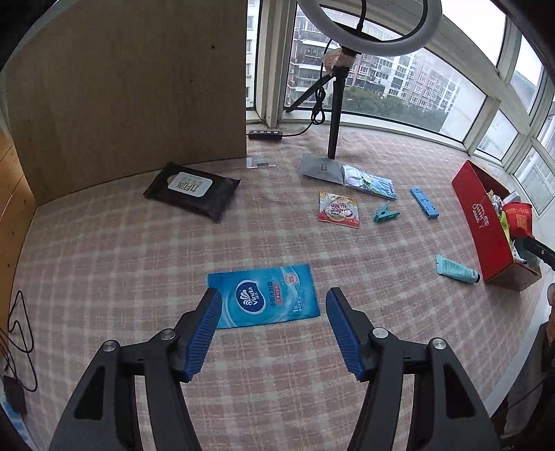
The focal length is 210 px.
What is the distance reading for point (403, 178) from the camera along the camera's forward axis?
1.272ft

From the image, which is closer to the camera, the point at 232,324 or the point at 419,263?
the point at 232,324

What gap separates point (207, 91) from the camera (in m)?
0.265

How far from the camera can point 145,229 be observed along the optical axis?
0.269 metres

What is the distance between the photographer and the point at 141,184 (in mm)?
316

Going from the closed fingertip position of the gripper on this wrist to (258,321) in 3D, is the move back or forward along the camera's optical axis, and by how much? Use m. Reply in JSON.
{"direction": "forward", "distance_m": 0.087}

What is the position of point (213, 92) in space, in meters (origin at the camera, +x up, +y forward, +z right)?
(0.224, 0.269, -0.095)

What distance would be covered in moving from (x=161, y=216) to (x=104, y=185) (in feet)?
0.597

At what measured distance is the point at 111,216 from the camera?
0.905ft

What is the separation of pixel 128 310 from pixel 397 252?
0.379 metres

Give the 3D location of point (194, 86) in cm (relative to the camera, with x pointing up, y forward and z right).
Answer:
(23.1, 25.4, -12.3)

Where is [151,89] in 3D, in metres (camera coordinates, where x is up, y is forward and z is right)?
(0.229, 0.235, -0.192)

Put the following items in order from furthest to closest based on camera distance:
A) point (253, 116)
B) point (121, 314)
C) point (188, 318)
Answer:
point (253, 116)
point (121, 314)
point (188, 318)

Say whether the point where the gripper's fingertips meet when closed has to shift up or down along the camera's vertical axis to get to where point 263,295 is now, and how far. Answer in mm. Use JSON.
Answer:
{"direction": "down", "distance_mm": 32}

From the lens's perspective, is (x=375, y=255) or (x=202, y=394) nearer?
(x=202, y=394)

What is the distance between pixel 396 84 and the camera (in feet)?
1.365

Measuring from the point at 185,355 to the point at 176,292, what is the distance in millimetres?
183

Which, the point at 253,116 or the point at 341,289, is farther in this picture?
the point at 253,116

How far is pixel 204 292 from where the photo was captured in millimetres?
231

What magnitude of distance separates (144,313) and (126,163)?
0.273m

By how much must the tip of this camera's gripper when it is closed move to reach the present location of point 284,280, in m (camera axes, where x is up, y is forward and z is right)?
(-0.018, 0.115, 0.012)

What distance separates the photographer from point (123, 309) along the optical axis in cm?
20.4

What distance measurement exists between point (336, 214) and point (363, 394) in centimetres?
24.8

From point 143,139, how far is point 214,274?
0.266 m

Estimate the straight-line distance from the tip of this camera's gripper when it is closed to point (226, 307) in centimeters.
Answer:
11.4

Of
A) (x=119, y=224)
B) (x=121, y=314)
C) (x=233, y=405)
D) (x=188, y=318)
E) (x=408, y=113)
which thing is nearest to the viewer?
(x=188, y=318)

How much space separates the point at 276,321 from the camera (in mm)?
219
